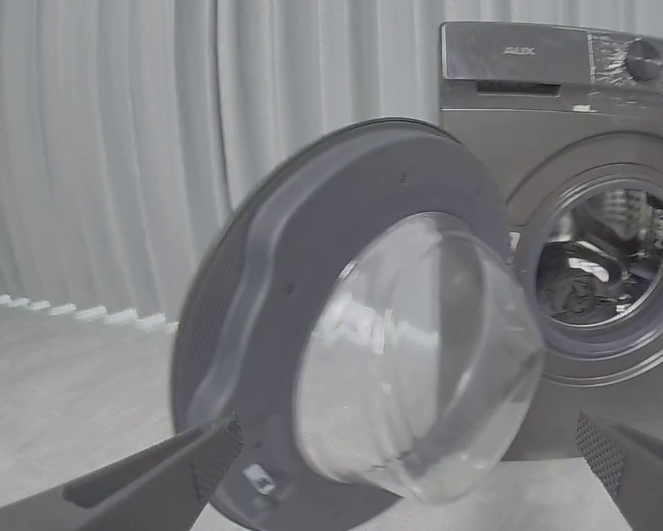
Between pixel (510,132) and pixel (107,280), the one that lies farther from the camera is pixel (107,280).
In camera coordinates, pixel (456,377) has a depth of 29 centimeters.
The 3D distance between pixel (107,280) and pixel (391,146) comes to 156 centimeters.
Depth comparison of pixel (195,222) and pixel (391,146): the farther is pixel (195,222).
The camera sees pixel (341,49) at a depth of 93 centimeters.
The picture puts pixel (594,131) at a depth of 41 centimeters.
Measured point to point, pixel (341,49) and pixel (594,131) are 77 centimeters apart.
